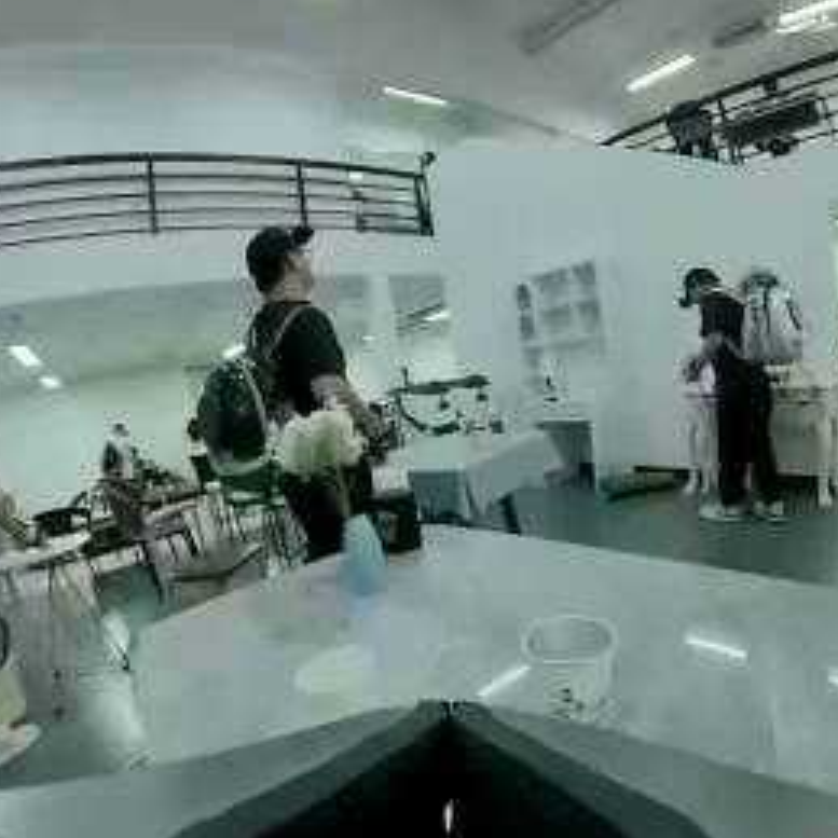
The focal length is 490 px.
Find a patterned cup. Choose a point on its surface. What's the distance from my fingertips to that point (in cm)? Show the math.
Where the fingertips would meet: at (421, 700), depth: about 10.7 cm
Patterned cup: at (571, 664), depth: about 34.6 cm
Forward = object depth - fingertip depth = 34.6 - 10.7 = 23.9 cm
Right of the fingertips: about 9.6 cm
Down from the fingertips: about 9.2 cm
Total distance = sqrt(forward^2 + right^2 + down^2) = sqrt(23.9^2 + 9.6^2 + 9.2^2) = 27.3 cm
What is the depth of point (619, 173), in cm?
349.8
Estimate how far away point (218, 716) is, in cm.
46.8
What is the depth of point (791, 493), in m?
2.953
